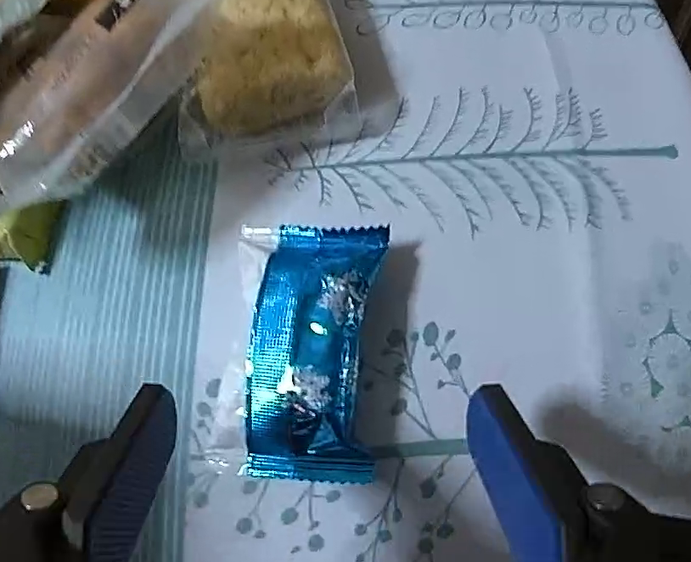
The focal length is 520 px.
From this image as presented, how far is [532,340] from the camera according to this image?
0.515ft

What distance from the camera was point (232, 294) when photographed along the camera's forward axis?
174mm

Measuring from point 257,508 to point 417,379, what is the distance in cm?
6.4

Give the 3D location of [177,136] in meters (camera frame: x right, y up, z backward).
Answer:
(-0.068, 0.059, -0.199)

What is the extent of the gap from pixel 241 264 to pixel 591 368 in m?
0.12

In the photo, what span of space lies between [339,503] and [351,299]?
0.06m

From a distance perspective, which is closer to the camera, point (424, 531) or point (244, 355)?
point (424, 531)

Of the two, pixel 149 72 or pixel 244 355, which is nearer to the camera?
pixel 149 72

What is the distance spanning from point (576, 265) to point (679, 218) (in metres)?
0.05

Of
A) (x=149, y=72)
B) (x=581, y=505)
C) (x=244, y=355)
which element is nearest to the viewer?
(x=581, y=505)

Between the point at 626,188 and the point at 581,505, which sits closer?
the point at 581,505

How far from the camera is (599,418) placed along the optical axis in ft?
0.48

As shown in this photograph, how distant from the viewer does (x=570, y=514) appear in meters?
0.07

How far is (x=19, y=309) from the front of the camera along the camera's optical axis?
0.18 metres

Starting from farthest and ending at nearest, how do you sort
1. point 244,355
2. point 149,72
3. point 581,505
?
point 244,355, point 149,72, point 581,505

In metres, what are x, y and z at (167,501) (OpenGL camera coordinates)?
(-0.057, -0.073, -0.153)

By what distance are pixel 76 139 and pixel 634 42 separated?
0.23m

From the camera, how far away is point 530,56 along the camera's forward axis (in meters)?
0.19

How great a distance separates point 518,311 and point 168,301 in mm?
118

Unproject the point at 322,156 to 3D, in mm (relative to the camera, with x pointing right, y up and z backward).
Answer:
(-8, 45, -187)

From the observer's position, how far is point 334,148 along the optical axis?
187 millimetres

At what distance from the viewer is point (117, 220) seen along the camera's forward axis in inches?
7.44

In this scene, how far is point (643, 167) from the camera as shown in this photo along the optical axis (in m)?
0.17
